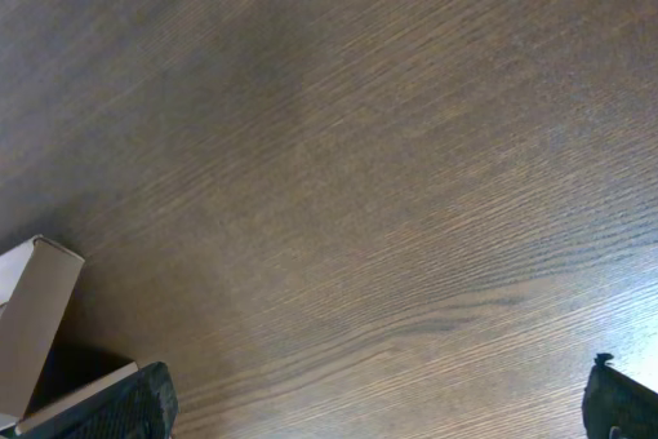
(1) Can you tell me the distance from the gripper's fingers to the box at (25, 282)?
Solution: 34.2 centimetres
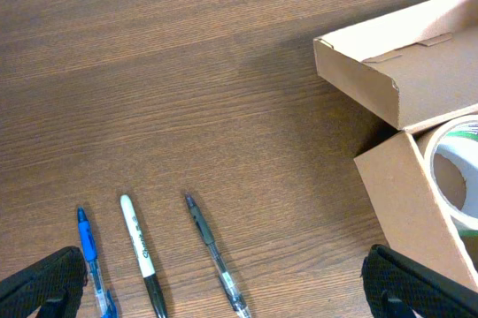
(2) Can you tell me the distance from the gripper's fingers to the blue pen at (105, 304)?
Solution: 25.1 centimetres
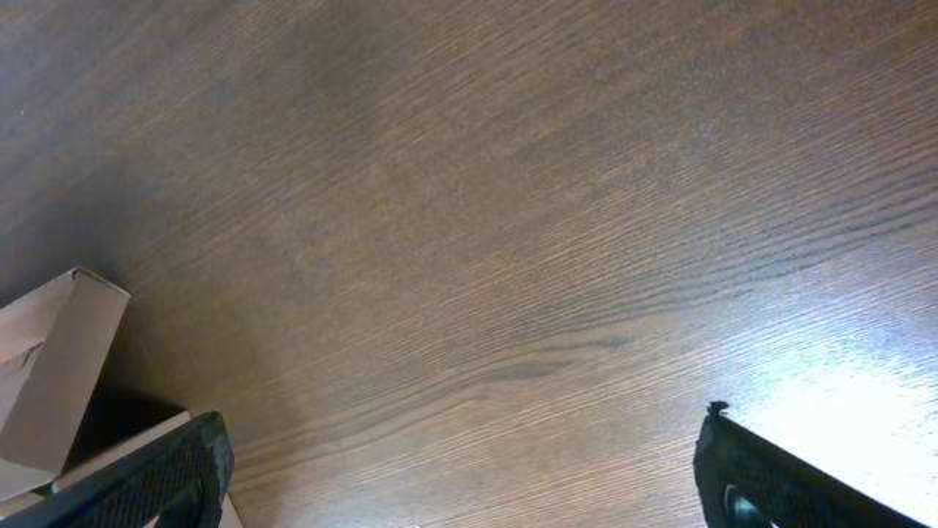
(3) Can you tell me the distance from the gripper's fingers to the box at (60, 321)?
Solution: 34.1 centimetres
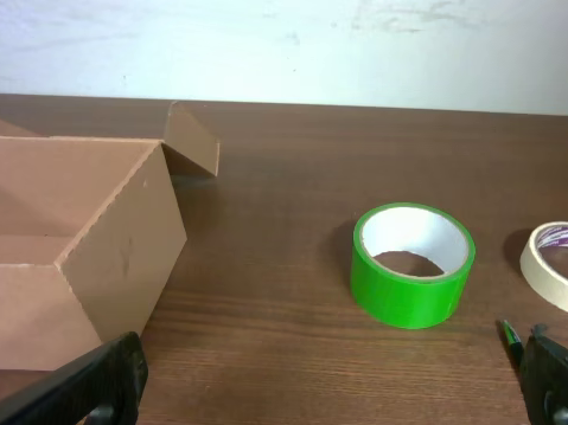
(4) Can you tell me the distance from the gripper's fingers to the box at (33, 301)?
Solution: 19.1 centimetres
